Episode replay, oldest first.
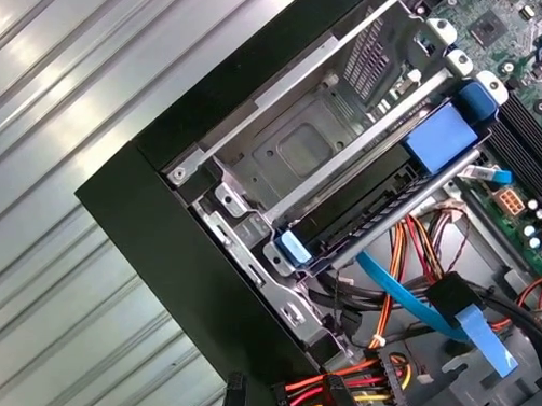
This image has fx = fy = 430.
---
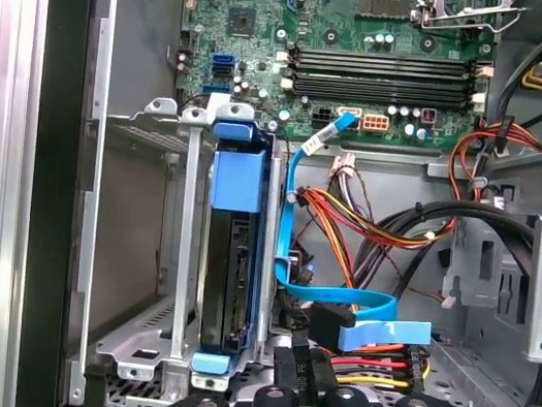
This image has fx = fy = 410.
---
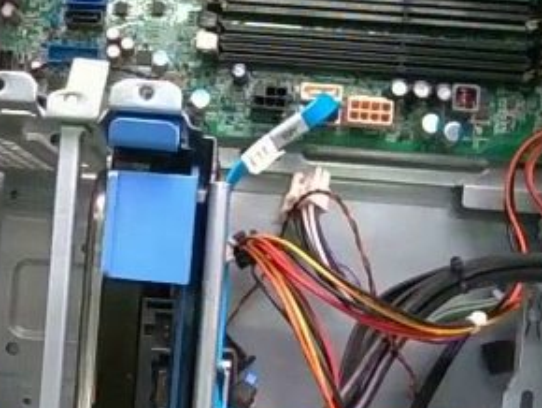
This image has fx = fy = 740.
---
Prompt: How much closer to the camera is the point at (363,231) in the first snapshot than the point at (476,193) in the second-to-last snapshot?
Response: 8.3 centimeters

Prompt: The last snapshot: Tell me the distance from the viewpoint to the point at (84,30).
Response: 32.1 centimeters

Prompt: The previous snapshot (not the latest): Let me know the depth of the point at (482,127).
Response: 30.5 centimeters

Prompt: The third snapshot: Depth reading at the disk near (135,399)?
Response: 18.0 centimeters

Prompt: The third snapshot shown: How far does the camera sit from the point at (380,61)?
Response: 32.9 centimeters

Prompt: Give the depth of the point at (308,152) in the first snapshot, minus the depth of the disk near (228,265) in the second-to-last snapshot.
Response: 16.5 centimeters

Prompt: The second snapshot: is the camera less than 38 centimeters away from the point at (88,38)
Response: yes

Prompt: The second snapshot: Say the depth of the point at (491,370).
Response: 26.8 centimeters

